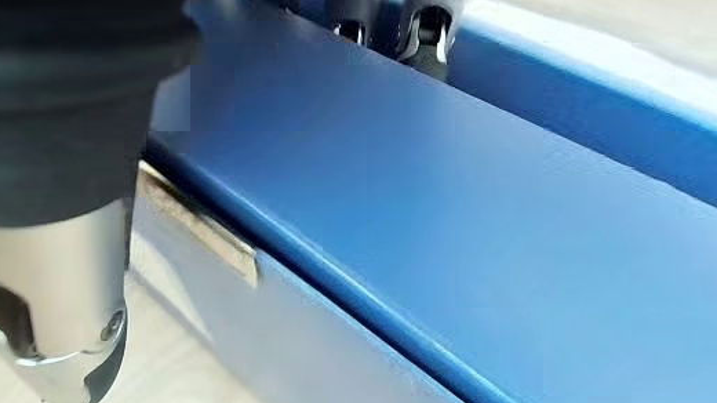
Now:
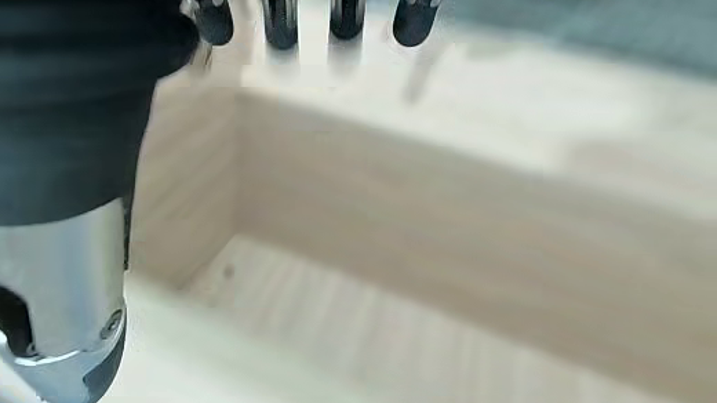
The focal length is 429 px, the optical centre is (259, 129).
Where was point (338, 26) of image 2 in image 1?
moved
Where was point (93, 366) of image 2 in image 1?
on the gripper
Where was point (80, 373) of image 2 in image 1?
on the gripper
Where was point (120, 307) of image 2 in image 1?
on the gripper
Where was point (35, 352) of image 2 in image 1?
on the gripper
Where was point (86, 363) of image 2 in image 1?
on the gripper
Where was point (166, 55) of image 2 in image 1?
on the gripper
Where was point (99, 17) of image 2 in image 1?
on the gripper
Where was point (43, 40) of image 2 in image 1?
on the gripper
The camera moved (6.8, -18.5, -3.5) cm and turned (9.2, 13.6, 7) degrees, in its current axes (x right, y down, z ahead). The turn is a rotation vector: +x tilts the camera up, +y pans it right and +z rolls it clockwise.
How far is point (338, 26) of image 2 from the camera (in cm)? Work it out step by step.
In image 1: it moved, so can't triangulate
Depth by eye ≈ 16.9 cm
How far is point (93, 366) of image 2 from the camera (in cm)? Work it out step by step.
In image 1: it moves with the camera, so can't triangulate
Depth by eye ≈ 8.4 cm
